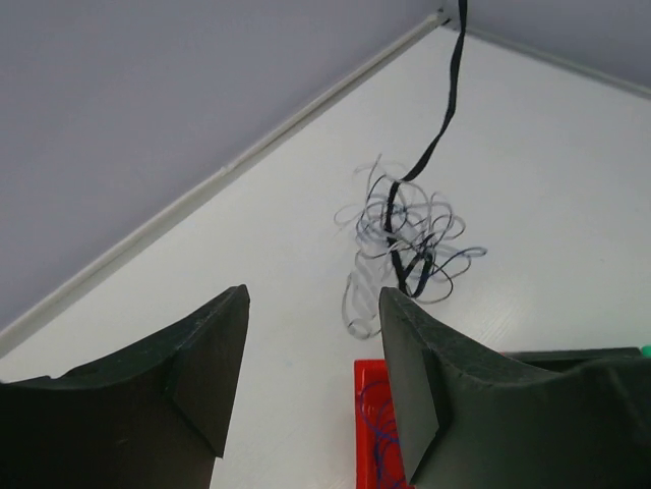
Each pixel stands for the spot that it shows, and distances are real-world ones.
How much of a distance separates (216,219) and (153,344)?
1.672 feet

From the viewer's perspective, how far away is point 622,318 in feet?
1.367

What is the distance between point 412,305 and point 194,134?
0.536 m

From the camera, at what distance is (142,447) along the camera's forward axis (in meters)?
0.067

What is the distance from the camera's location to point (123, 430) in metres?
0.061

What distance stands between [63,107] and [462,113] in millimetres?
537

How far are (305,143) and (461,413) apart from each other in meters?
0.612

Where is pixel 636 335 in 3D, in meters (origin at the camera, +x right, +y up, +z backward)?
(0.317, -0.088, -0.406)

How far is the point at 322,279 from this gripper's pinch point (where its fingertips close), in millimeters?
350

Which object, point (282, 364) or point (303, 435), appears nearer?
point (303, 435)

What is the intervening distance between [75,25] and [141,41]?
0.068 metres

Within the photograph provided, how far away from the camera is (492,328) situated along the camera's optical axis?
17.04 inches

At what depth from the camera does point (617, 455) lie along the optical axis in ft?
0.109

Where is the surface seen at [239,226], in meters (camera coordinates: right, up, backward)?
(-0.126, 0.033, -0.566)

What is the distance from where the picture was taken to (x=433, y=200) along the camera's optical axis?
1.765ft

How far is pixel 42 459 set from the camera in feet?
0.160

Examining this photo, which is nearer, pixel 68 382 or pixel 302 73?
pixel 68 382

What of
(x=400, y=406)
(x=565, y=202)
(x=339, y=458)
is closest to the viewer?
(x=400, y=406)

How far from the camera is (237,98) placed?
58.7 cm

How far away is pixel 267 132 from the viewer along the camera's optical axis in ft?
2.178

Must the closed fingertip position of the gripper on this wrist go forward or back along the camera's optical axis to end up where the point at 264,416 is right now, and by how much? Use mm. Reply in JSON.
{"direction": "forward", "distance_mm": 272}

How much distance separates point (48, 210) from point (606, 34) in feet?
2.775

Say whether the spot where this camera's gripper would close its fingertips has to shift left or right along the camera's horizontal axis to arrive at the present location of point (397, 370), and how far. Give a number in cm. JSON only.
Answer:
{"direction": "right", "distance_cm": 2.6}

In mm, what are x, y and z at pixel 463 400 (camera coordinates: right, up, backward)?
(20, -23, -60)

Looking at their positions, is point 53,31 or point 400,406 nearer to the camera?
point 400,406

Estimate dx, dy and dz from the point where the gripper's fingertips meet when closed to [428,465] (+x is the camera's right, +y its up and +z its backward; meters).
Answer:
(0.027, -0.029, 0.067)

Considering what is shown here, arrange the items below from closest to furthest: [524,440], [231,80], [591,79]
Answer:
1. [524,440]
2. [231,80]
3. [591,79]
